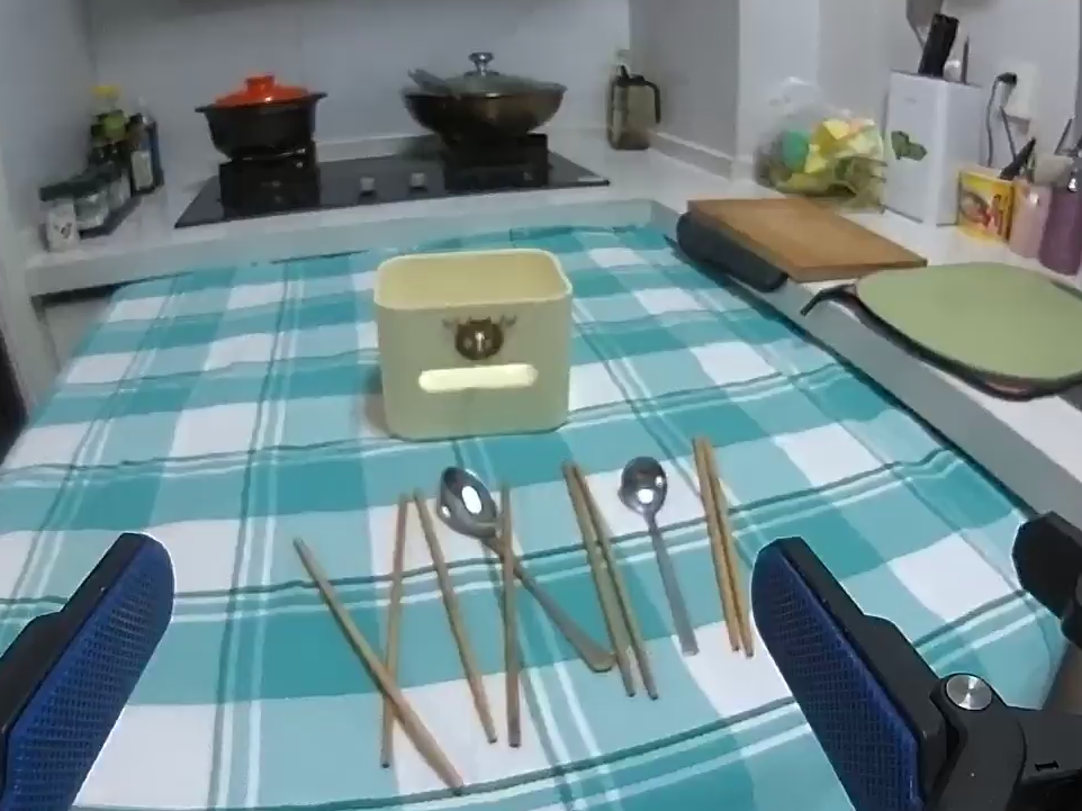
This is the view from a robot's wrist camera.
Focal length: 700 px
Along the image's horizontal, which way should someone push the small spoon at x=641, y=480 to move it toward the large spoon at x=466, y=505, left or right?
Left.
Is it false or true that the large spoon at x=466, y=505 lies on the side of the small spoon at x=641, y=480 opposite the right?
True.
